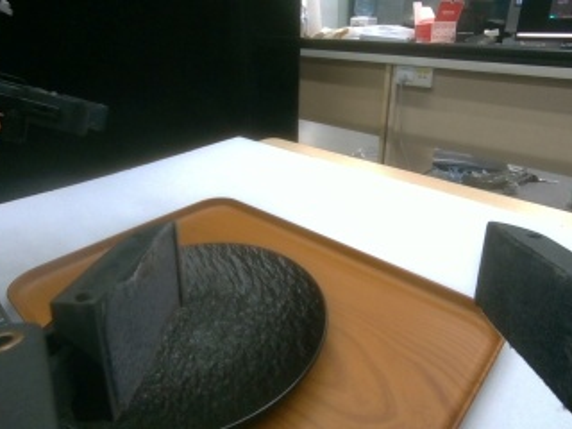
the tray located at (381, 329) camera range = 0.31 m
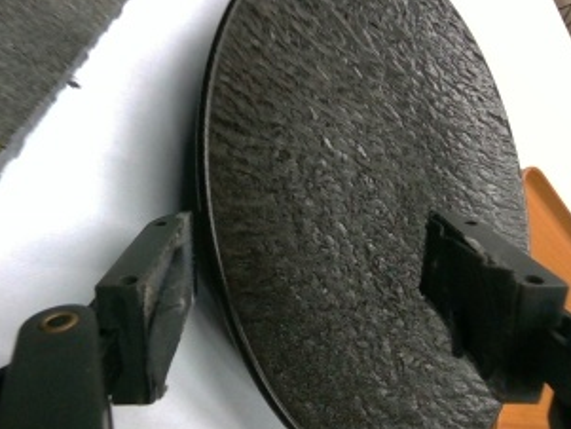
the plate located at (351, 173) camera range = 0.16 m
